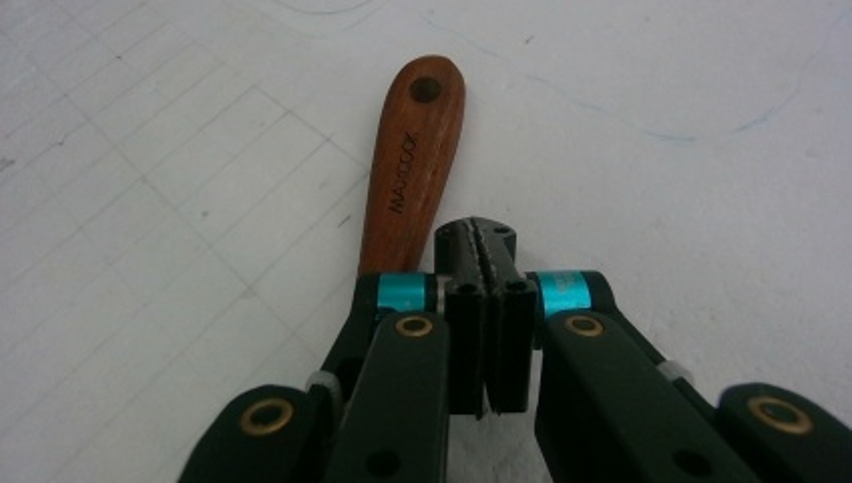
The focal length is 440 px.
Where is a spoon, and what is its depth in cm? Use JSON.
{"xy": [410, 151], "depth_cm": 11.6}
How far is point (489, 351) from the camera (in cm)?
7.8
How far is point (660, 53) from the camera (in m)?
0.134
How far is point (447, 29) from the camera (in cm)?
14.9
